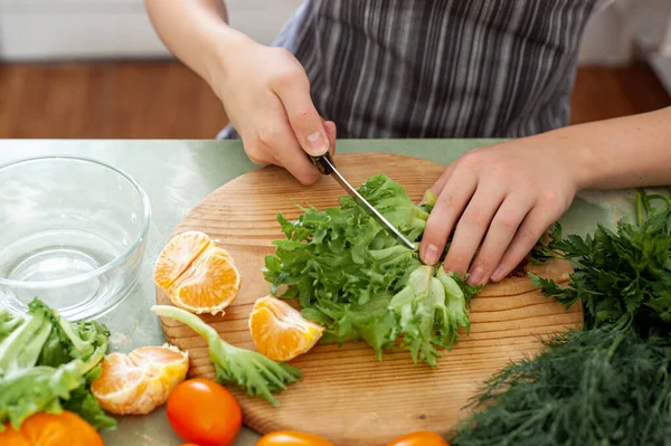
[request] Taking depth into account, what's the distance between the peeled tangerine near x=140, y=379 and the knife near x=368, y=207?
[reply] 194 mm
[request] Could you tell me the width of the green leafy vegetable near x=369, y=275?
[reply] 139 mm
